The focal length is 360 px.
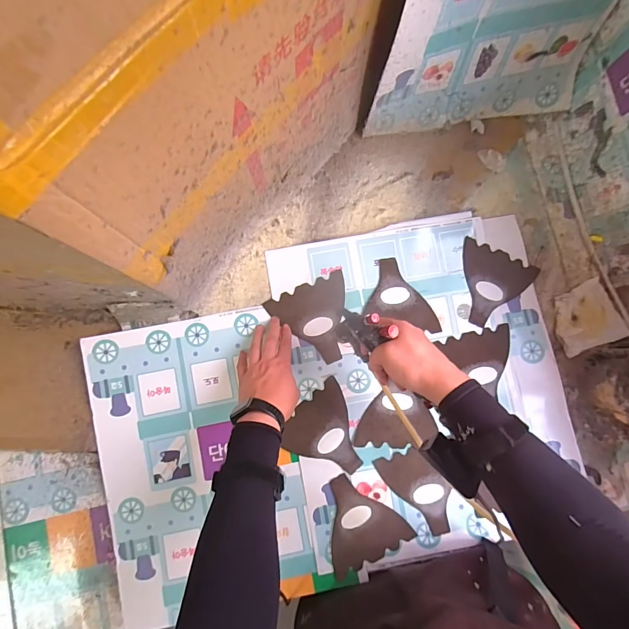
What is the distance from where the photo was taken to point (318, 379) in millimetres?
590

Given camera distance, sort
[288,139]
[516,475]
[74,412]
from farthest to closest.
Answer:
[74,412] > [288,139] > [516,475]

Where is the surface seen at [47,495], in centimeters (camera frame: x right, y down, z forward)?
(-43.0, 29.2, 58.1)

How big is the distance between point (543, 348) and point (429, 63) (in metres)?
0.48

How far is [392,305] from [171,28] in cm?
45.4

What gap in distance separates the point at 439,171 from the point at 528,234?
188 millimetres

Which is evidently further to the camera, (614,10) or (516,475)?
(614,10)

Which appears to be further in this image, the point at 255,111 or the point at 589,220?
the point at 589,220

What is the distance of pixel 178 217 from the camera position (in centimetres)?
40.8

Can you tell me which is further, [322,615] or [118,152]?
[322,615]

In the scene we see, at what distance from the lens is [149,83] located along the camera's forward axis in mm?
261

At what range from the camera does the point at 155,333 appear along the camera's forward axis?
0.59m

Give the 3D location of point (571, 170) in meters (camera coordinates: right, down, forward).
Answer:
(0.446, -0.249, 0.627)

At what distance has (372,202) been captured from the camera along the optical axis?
2.055 ft

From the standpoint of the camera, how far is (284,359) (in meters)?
0.53

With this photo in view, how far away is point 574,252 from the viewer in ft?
2.03

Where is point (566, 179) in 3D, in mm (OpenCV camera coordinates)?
(438, -235, 628)

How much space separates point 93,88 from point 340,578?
666 mm

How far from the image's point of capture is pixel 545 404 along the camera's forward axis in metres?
0.59

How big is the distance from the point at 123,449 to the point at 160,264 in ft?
1.08

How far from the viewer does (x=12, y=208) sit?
9.40 inches

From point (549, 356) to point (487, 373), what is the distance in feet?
0.35

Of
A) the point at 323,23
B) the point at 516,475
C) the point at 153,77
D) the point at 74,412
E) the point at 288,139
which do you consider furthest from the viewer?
the point at 74,412
